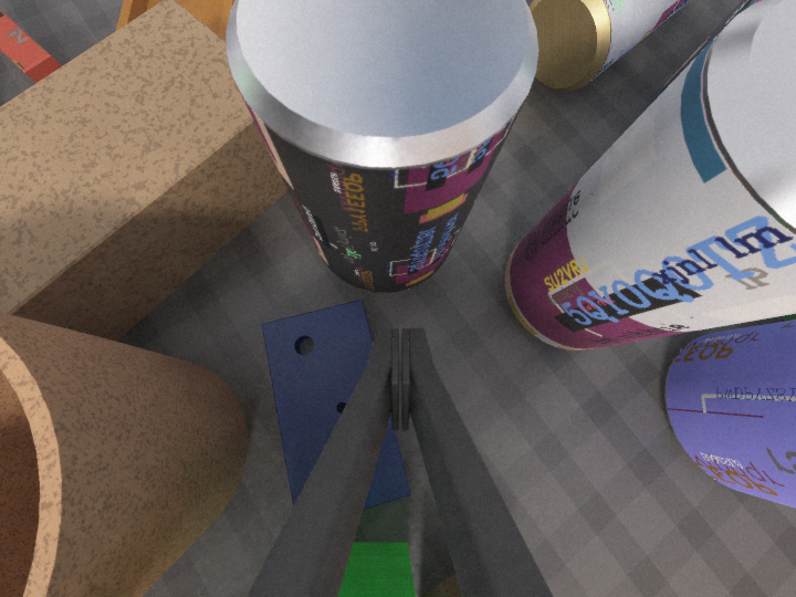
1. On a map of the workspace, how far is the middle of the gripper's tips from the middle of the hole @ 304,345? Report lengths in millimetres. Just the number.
43
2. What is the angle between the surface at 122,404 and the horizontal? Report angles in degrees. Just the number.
87
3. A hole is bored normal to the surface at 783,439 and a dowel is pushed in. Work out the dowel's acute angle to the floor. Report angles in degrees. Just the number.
0
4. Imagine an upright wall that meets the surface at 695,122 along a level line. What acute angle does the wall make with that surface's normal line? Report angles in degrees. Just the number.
90
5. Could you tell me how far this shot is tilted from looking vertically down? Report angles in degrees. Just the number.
14
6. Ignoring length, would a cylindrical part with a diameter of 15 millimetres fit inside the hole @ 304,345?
No.
